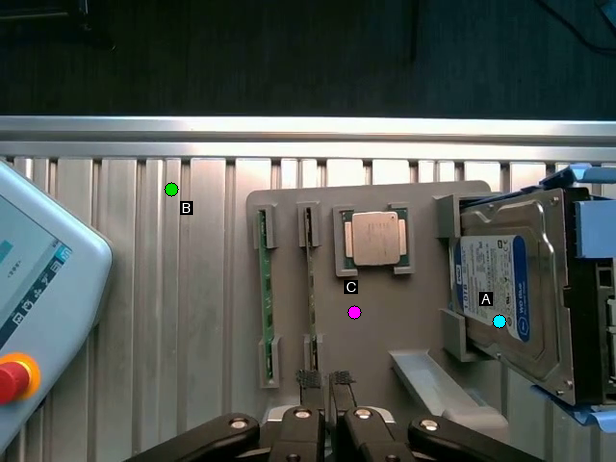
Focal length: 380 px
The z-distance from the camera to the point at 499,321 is twenty-three centimetres.
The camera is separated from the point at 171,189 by thirty-three centimetres.
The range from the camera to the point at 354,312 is thirty-two centimetres.
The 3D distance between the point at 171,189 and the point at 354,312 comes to nineteen centimetres.
